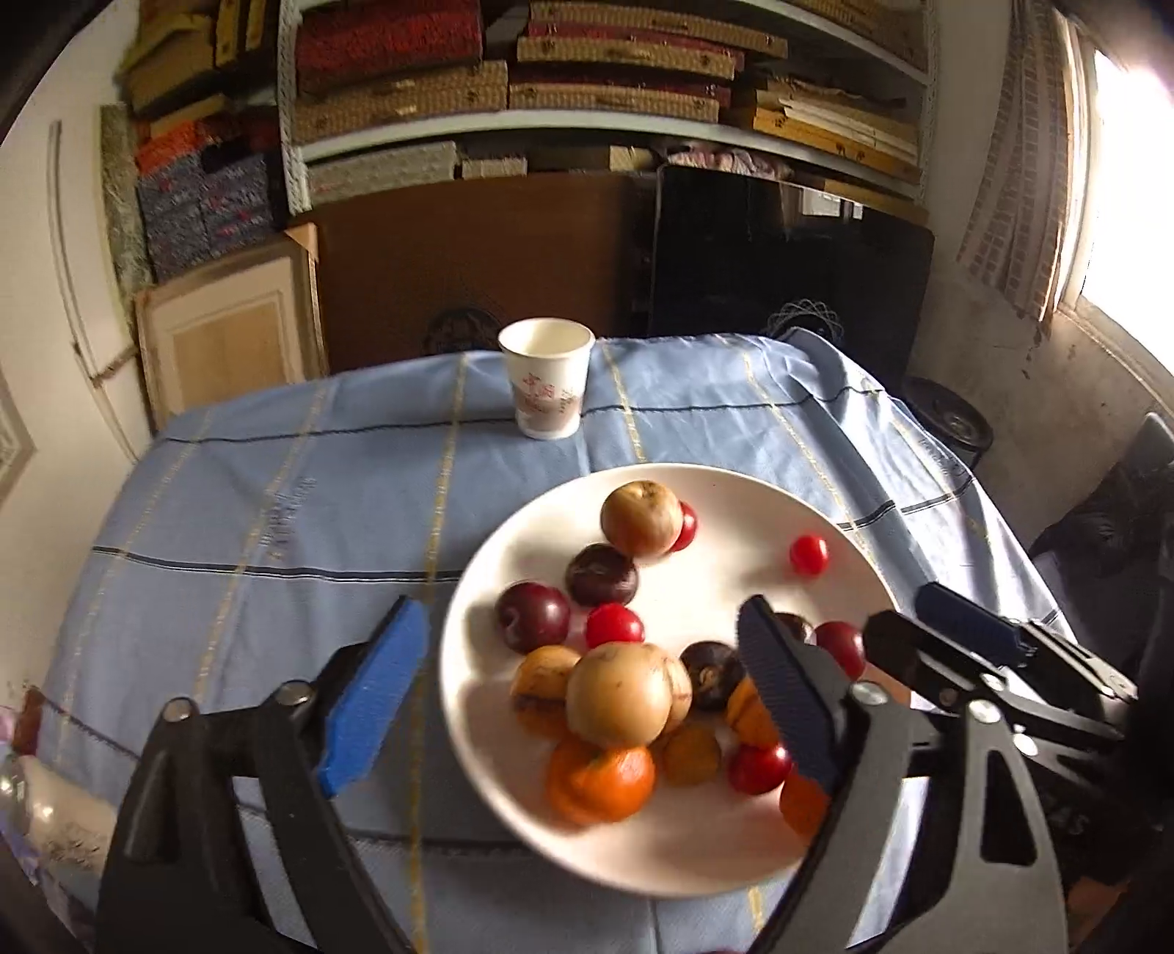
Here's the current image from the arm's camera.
Express the location of the tan pear relative to the camera as a 3D vector in inches, with the axes being x right, y down, z forward.
Answer:
(1.3, 0.7, 9.4)
Tell me the x, y and z of the white paper cup as seen from the camera, in inches, with x right, y down, z forward.
Answer:
(-1.0, -3.1, 13.0)
